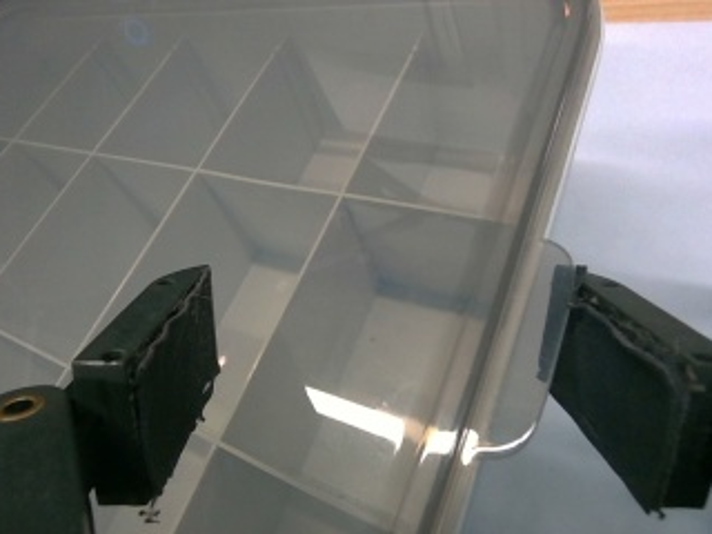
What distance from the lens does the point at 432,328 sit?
6.92 inches

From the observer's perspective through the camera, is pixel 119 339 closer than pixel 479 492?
Yes

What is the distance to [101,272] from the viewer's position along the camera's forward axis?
0.591 feet

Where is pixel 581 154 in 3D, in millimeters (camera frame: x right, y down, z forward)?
(93, -46, 202)

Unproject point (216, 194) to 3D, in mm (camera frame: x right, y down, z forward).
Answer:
(-53, -28, 184)

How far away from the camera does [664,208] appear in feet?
0.59

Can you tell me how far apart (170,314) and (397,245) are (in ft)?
0.31

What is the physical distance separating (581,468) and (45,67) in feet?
1.02

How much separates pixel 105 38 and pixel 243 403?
0.23 m

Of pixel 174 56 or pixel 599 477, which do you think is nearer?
pixel 599 477

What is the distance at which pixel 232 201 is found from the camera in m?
0.18

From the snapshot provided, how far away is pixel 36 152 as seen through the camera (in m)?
0.22

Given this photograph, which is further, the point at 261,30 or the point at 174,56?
the point at 174,56

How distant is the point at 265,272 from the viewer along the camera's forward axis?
208 mm

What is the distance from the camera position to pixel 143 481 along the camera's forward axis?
6.8cm

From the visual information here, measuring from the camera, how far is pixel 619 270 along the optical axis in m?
0.17

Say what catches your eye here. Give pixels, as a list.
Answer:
- smoky see-through lid (236, 123)

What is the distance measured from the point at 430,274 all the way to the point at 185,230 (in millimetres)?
90
